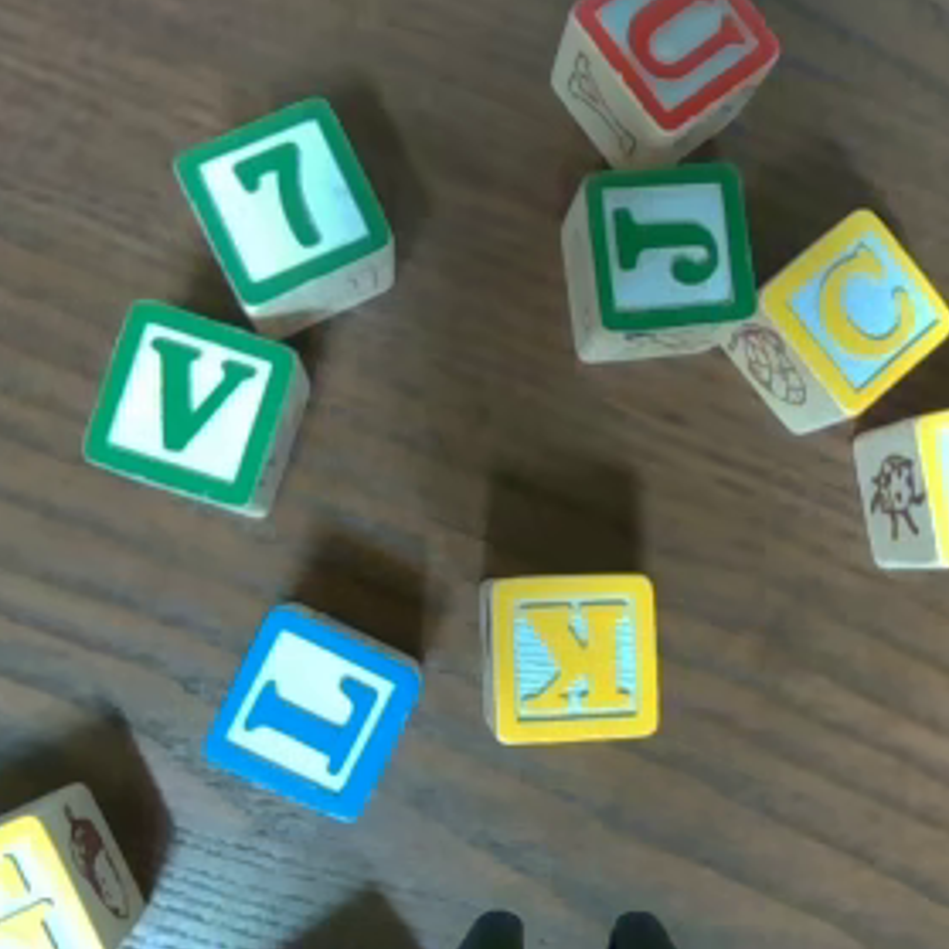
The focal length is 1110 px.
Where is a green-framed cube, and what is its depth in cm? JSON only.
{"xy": [202, 392], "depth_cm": 19.3}
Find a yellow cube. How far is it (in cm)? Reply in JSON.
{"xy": [573, 664], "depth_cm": 20.2}
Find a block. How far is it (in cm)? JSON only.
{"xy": [15, 909], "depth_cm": 18.9}
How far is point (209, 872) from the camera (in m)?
0.223
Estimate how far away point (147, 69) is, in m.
0.220
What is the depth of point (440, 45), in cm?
22.8
